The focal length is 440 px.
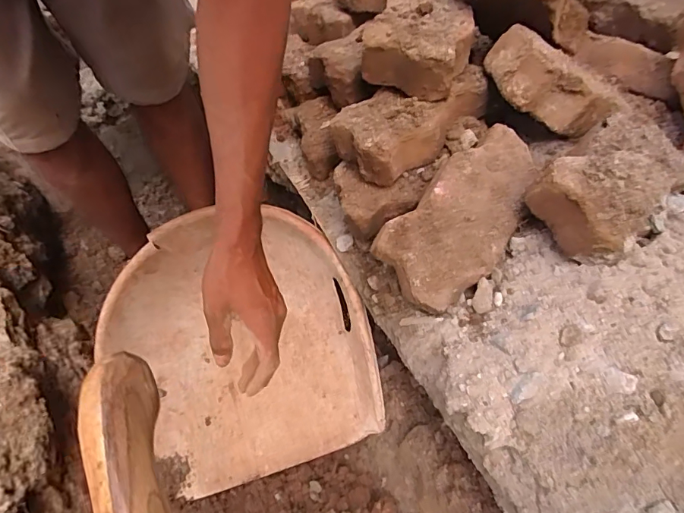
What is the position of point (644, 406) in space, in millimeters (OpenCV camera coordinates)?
(269, 133, 381)

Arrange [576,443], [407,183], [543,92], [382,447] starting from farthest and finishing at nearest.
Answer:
[382,447] > [407,183] > [543,92] > [576,443]

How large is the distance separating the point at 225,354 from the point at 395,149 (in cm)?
29.2

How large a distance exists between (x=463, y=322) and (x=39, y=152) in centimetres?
53.1

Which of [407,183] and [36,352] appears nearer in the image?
[407,183]

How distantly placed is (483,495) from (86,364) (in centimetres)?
61.4

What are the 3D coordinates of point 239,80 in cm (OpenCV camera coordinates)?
(-8.8, -15.3, 39.1)

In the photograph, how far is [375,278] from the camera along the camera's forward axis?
56.7 cm

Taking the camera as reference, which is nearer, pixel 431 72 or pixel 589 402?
pixel 589 402

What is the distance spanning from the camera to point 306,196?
0.68 m

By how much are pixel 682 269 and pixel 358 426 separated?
0.45m

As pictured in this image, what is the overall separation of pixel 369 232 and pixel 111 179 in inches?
14.88

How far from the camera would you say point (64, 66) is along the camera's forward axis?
21.06 inches

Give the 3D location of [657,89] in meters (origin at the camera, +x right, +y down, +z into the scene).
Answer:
(0.432, -0.228, 0.585)

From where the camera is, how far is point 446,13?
0.54 m

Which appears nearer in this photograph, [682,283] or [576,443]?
[576,443]

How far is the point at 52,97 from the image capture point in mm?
502

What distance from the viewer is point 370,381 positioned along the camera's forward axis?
0.63 metres

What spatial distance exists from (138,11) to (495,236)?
18.28 inches

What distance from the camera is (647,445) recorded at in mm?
369

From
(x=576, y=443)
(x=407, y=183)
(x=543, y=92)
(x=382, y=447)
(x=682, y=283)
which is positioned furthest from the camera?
(x=382, y=447)

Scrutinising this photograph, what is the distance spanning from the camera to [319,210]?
26.17 inches

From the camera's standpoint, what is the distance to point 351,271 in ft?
2.04
